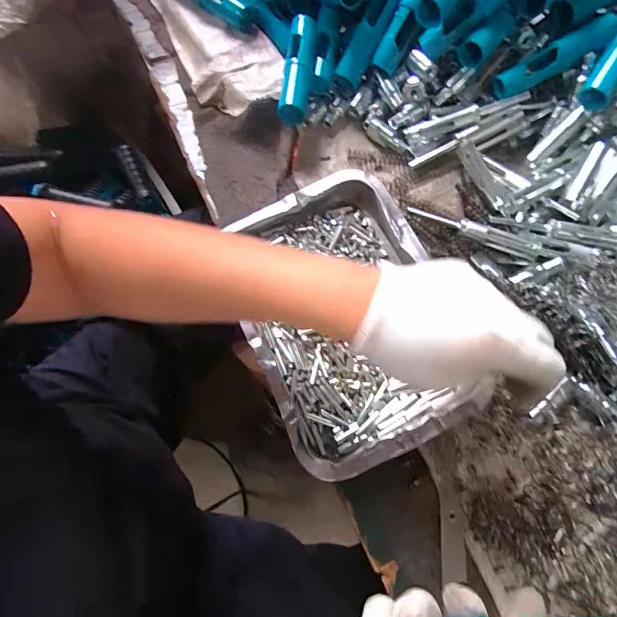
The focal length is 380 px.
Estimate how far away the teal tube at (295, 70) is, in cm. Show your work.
Edge pixels: (306, 15), (290, 125)
True size ≈ 12.1 cm
Apparent size = √((306 − 290)² + (125 − 15)²) = 111 px
Depth = focal length × true size / apparent size = 380 × 12.1 / 111 = 41.4 cm
